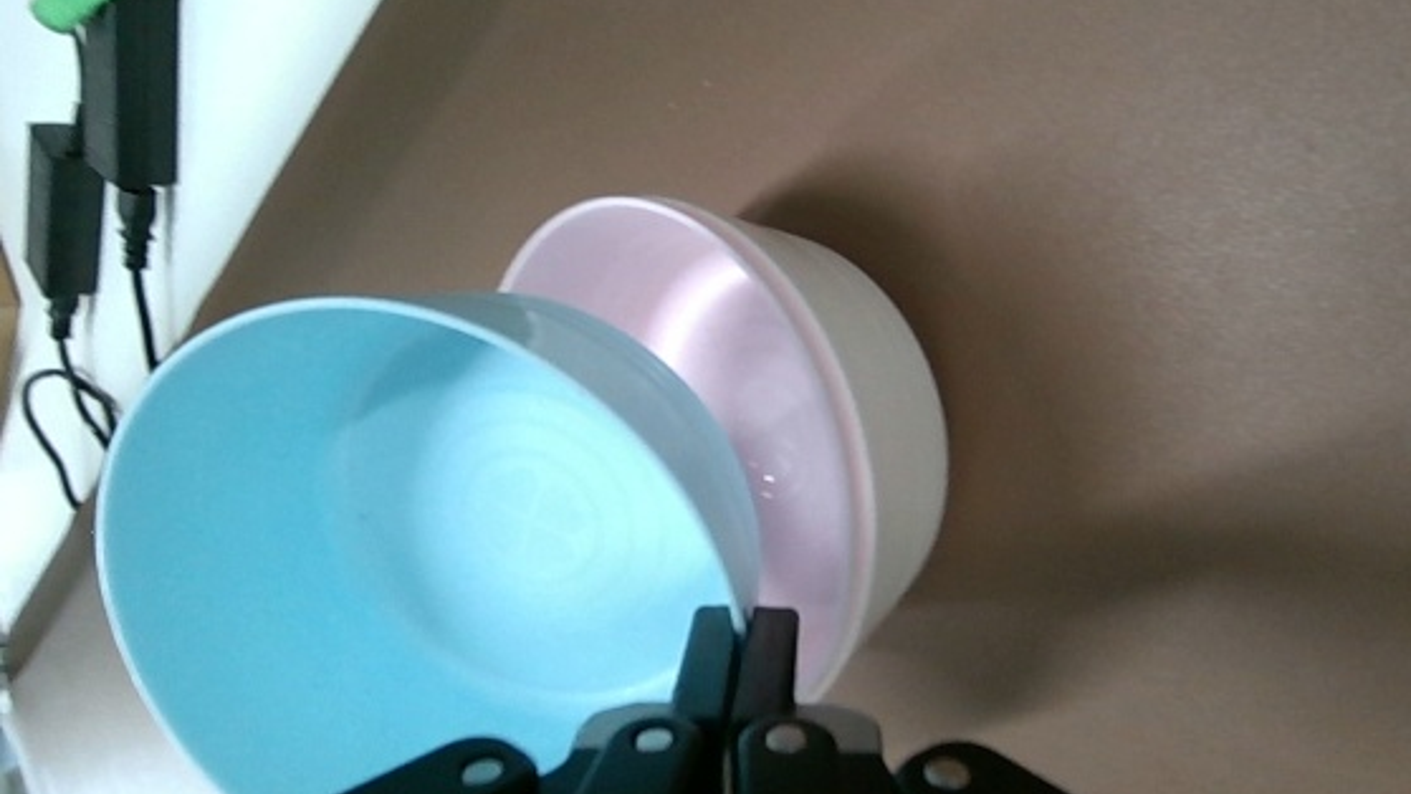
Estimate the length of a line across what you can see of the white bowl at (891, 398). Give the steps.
Physical span ~ 11.0 cm
Edge pixels: (625, 197), (912, 582)
Apparent span = sqrt((912 - 625)**2 + (582 - 197)**2) = 480 px
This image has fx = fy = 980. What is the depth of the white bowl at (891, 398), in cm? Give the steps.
Depth = focal length * physical span / apparent span = 980 * 11.0 / 480 = 22.5 cm
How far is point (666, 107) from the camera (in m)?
0.273
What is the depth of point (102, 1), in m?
0.527
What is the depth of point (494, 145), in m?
0.331
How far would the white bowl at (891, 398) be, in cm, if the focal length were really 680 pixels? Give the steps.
Depth = focal length * physical span / apparent span = 680 * 11.0 / 480 = 15.6 cm
